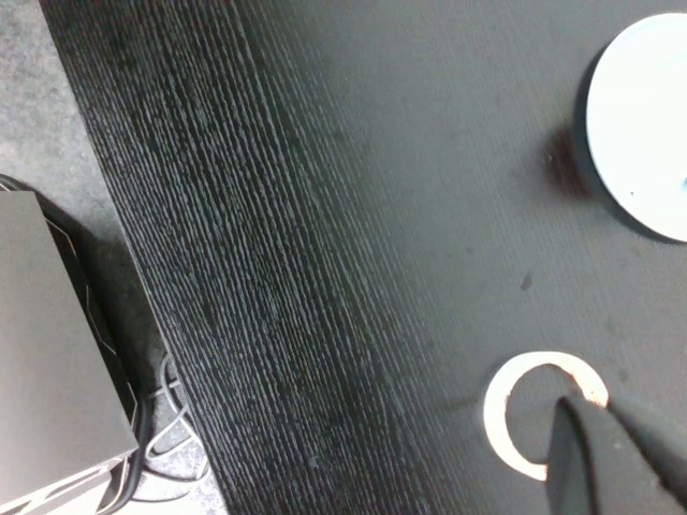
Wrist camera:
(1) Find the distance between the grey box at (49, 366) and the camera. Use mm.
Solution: 1033 millimetres from the camera.
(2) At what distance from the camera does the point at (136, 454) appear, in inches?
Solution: Roughly 48 inches.
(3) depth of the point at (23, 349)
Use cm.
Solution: Close to 100 centimetres.
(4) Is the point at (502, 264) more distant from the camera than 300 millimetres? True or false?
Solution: true
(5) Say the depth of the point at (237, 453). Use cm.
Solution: The point at (237, 453) sits about 44 centimetres away.
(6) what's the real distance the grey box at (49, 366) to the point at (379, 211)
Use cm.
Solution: The distance is about 77 centimetres.
